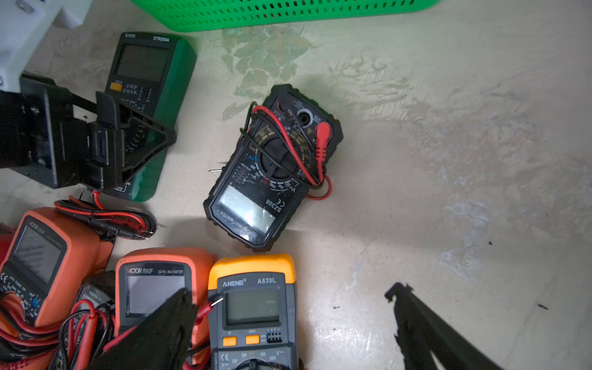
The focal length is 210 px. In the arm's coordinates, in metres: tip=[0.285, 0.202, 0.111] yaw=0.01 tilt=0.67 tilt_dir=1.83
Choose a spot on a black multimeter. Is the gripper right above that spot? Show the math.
Black multimeter: at (272, 166)
Where the gripper would land: (314, 264)
Gap right in the picture ≈ -0.026 m
Gap up in the picture ≈ 0.073 m
Picture right, in the arm's axes = (cos(yaw), sin(yaw)) = (cos(0.01), sin(0.01)) = (1.000, 0.010)
Picture up, in the arm's axes = (-sin(yaw), cos(yaw)) = (-0.010, 1.000)
Move = gap right · picture right + gap up · picture up = -0.026 · (1.000, 0.010) + 0.073 · (-0.010, 1.000) = (-0.027, 0.073) m
Target = tip + move = (0.285, 0.202) + (-0.027, 0.073) = (0.258, 0.275) m
Length of the move = √((-0.027)² + 0.073²) = 0.078 m
Lined up (within 0.02 m)? 0.078 ≥ 0.02, so no
